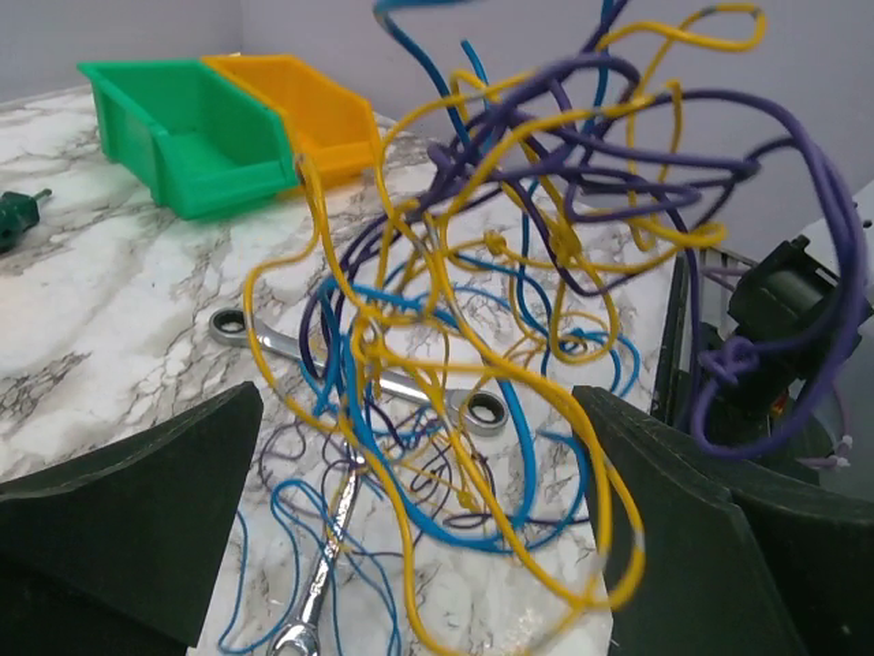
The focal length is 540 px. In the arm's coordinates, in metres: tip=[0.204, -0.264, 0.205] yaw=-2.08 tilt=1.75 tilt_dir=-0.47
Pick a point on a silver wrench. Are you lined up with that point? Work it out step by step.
Silver wrench: pixel (486, 413)
Spot straight below the gripper: (345, 653)
Gap right in the image ≈ 0.084 m
Gap up in the image ≈ 0.173 m
Image right, in the arm's axes = (cos(yaw), sin(yaw)) = (cos(-2.08), sin(-2.08)) = (-0.487, -0.873)
Image up, in the arm's axes = (-sin(yaw), cos(yaw)) = (0.873, -0.487)
Move = gap right × image right + gap up × image up = 0.084 × (-0.487, -0.873) + 0.173 × (0.873, -0.487) = (0.110, -0.158) m
Goal = tip + move = (0.204, -0.264) + (0.110, -0.158) = (0.314, -0.422) m
Distance to move = √(0.110² + (-0.158)²) = 0.193 m
Lined up (within 0.02 m)? 0.193 ≥ 0.02, so no
